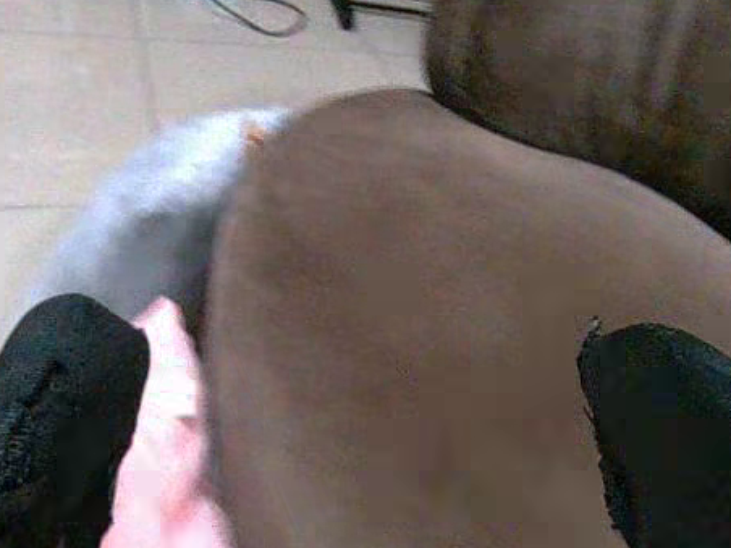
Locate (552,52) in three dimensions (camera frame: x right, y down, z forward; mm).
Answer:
(175, -208, 636)

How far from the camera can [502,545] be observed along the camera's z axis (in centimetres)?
34.4

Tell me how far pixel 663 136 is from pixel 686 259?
0.145 metres

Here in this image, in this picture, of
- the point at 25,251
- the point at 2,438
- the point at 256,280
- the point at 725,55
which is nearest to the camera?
the point at 2,438

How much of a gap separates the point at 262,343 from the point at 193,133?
29.3cm

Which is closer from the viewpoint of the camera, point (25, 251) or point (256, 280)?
point (256, 280)

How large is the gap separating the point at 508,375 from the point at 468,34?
371 mm

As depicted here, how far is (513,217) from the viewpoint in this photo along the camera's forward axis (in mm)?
537

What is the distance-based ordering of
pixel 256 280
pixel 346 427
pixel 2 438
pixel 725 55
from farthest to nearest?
pixel 725 55 > pixel 256 280 > pixel 346 427 > pixel 2 438

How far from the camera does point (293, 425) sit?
0.382 m

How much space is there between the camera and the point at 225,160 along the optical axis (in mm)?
600

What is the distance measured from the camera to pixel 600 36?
0.627 m

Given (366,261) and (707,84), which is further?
(707,84)

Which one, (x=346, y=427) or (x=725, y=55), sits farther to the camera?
(x=725, y=55)

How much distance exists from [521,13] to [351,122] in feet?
0.607

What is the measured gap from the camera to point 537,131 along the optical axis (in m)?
0.684

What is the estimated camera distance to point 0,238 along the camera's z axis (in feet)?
3.054

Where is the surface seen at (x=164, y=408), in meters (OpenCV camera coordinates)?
(-0.130, 0.087, 0.414)

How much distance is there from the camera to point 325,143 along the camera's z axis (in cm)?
57.9

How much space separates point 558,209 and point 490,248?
0.109m

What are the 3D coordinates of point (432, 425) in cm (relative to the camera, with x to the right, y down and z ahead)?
(3.9, 8.8, 38.3)

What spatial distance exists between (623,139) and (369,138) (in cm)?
26.9

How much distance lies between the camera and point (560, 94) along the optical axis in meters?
0.659
